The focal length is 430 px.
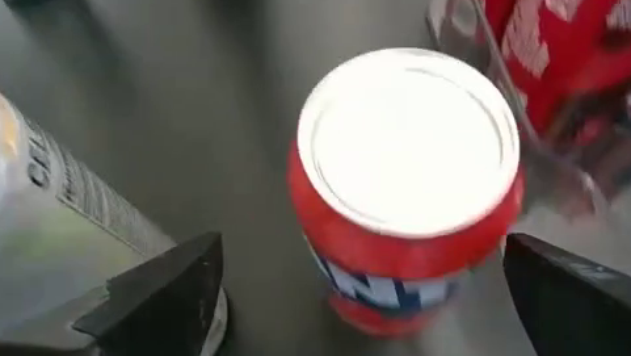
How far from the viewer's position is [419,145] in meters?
0.103

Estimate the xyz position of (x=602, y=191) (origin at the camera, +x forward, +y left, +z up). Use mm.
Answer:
(222, -154, -7)

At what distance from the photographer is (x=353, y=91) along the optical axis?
0.112m

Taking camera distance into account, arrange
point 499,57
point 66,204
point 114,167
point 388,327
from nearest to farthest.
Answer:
point 66,204 < point 388,327 < point 499,57 < point 114,167

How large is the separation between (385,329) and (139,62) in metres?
0.247

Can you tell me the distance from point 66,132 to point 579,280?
0.298m

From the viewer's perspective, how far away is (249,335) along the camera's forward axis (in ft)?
0.682

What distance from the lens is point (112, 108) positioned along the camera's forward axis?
0.286 m

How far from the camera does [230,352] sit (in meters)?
0.205

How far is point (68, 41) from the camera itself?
322 millimetres

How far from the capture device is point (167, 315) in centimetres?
7.6

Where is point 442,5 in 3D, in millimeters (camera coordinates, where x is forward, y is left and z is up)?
(284, -86, 116)

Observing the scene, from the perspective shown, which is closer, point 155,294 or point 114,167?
point 155,294

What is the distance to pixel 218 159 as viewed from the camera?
258mm

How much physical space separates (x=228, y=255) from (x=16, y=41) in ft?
0.833

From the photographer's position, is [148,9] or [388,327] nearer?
[388,327]

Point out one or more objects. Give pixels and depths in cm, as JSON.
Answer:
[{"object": "lone red can", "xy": [407, 184], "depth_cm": 9.9}]

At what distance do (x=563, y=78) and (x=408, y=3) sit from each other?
0.155m
